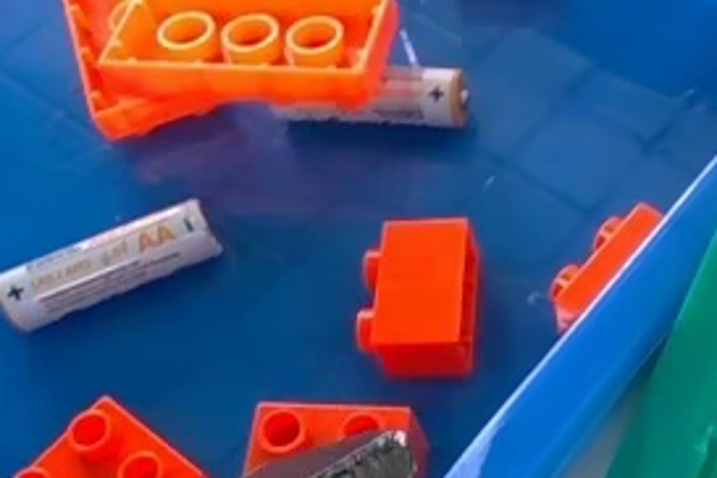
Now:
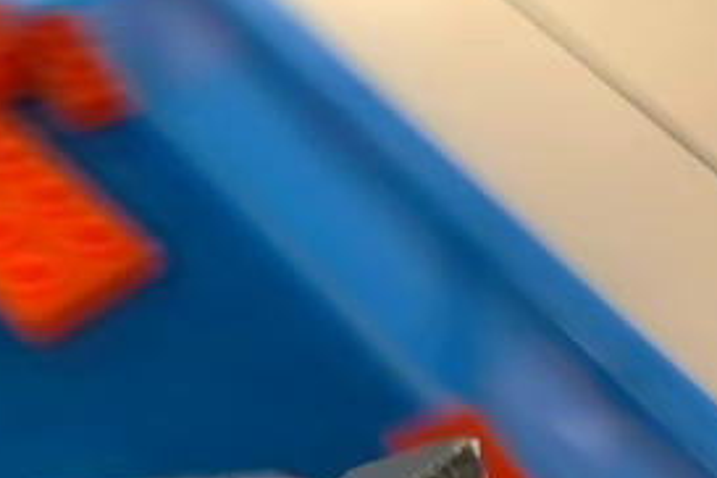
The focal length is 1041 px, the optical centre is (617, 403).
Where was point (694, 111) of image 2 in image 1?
out of view
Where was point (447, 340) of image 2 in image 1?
out of view
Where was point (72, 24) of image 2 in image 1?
out of view
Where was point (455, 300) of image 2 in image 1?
out of view
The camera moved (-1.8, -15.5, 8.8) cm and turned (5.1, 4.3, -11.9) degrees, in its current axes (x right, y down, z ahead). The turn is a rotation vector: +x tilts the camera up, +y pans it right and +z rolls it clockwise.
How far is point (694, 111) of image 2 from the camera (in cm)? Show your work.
Match in image 1: out of view, so can't triangulate
Depth by eye ~ 28.5 cm
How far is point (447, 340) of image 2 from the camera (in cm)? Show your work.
Match in image 1: out of view, so can't triangulate
Depth by eye ~ 20.4 cm
